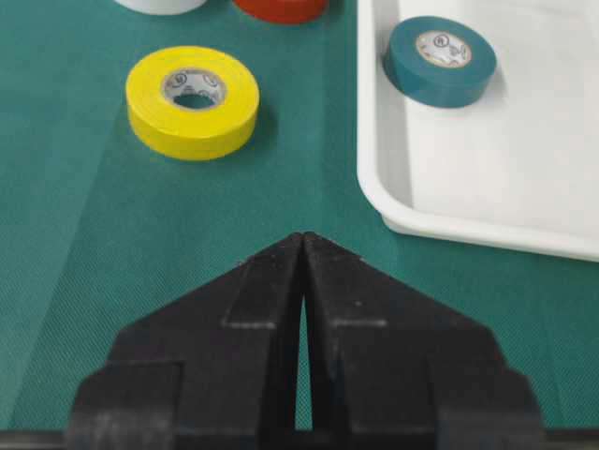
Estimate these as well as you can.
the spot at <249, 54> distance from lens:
387 mm.
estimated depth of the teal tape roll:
385 mm.
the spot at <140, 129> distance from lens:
325 mm.
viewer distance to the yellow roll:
349 mm.
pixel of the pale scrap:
Not in view.
